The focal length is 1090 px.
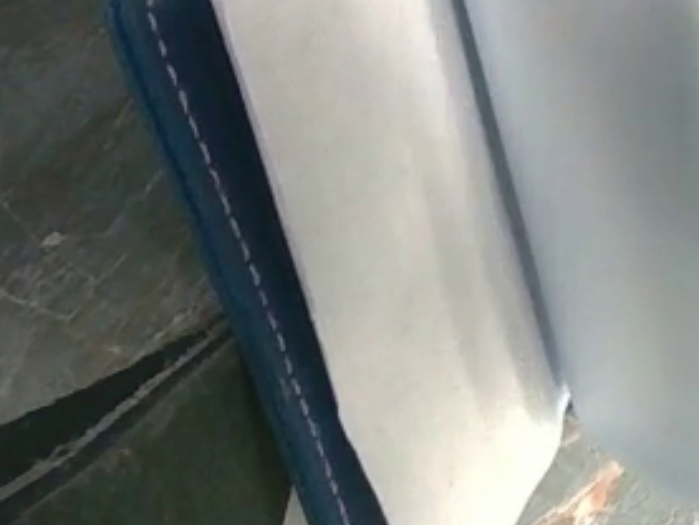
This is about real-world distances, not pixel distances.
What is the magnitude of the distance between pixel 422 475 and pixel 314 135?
48mm

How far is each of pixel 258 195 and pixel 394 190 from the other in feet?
0.068

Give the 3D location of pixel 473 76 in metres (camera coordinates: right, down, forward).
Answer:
(0.017, -0.026, 0.151)

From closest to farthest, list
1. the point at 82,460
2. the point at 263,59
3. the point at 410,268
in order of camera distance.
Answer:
the point at 82,460
the point at 263,59
the point at 410,268

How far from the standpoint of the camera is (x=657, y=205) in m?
0.144

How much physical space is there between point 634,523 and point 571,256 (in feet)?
0.287

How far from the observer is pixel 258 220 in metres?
0.123

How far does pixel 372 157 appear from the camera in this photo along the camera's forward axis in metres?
0.134

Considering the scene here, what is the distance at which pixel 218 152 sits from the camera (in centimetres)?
12.0

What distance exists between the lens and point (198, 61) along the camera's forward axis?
117 mm

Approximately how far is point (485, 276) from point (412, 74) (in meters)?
0.032

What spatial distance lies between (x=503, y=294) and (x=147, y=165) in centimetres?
5.2

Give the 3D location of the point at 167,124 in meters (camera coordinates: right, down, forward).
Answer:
(-0.018, -0.014, 0.117)

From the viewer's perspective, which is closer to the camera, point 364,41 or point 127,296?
point 364,41

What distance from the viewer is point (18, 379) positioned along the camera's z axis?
0.161 meters

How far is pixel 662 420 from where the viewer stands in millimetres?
159

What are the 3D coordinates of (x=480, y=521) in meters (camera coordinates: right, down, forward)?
(0.019, 0.036, 0.157)

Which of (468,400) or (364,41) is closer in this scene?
(364,41)

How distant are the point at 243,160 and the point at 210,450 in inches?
1.19

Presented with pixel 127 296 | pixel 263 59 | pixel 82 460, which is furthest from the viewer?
pixel 127 296

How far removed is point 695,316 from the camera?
14.8 centimetres

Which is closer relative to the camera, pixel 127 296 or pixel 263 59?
pixel 263 59

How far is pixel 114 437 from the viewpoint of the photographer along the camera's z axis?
100 millimetres
